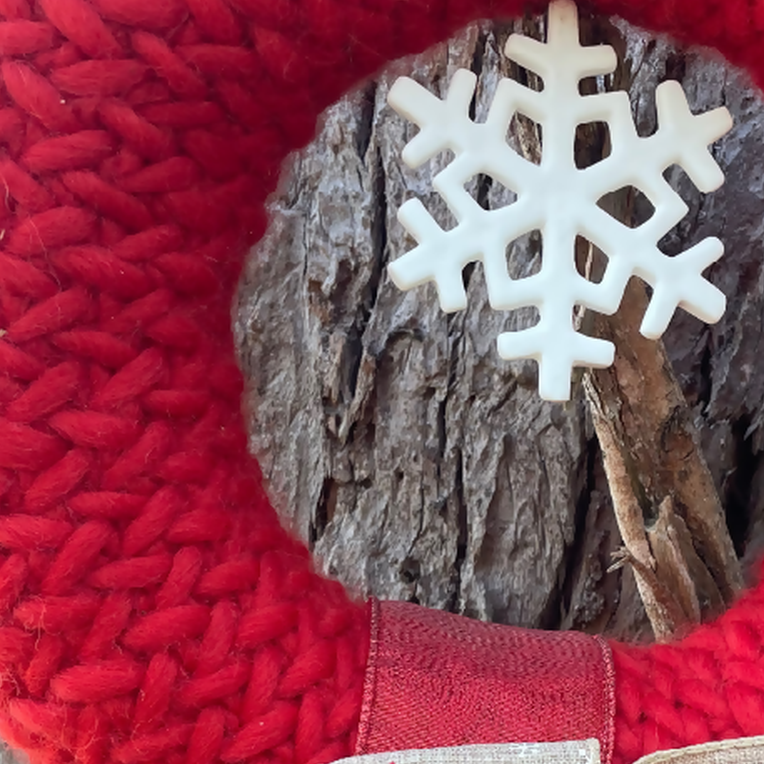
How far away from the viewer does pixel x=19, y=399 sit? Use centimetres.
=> 44.5
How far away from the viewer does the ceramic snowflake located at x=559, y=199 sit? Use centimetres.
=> 47.2
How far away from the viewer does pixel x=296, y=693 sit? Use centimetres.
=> 46.3
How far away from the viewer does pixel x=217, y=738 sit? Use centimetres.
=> 46.0
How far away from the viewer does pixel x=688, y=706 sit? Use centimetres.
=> 47.9
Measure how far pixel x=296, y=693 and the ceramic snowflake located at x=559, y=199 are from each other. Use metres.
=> 0.144
